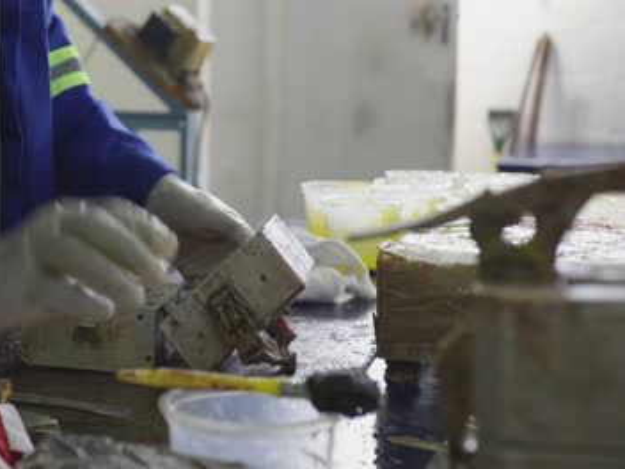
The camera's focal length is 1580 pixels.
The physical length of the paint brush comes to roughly 7.0 in.
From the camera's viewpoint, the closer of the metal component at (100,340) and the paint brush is the paint brush.
